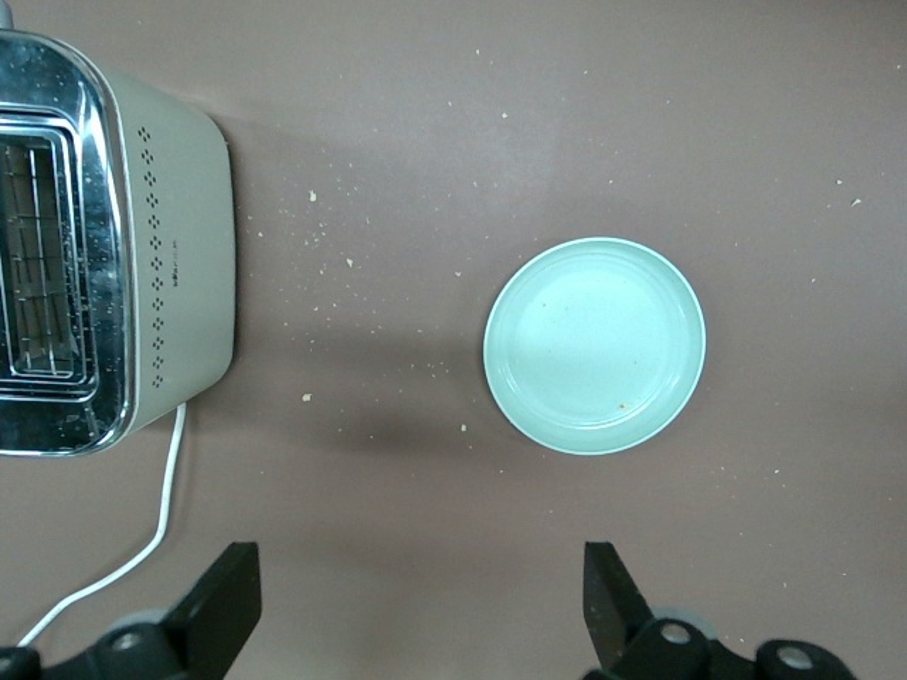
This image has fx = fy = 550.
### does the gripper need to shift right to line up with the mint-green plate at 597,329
Yep

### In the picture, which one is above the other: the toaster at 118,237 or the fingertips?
The toaster at 118,237

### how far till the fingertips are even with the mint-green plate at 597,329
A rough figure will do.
35cm

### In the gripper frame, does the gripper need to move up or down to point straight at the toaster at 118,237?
Up

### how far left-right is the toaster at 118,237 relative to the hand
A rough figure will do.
19cm to the left

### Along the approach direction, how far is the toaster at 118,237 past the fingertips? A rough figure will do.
16cm

